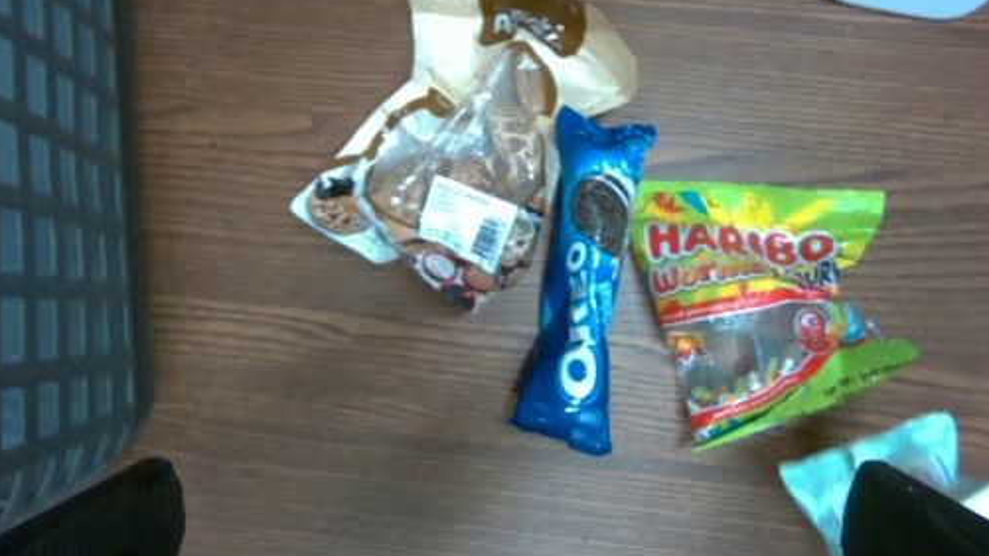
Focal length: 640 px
my fingertips and the grey basket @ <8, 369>: how far apart in centimetres? Number only. Answer: 25.3
how much distance between gripper fingers and the blue packet @ <561, 413>
Give it in centimetres. Number only. Answer: 26.7
Looking at the gripper, is the pale green packet @ <928, 434> off to its left or its right? Answer: right
how far in front of the tool tip is the pale green packet @ <928, 434>, along the approach
Give it in centimetres. Number only. Answer: 20.0
